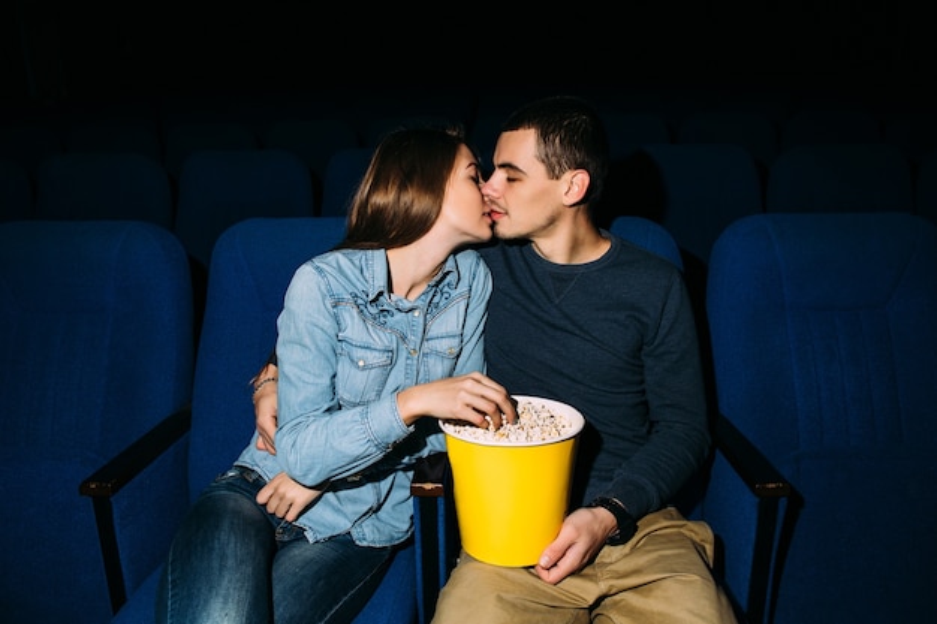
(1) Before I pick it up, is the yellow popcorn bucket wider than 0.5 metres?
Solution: nope
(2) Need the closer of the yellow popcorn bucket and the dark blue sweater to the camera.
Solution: The yellow popcorn bucket is the nearer one.
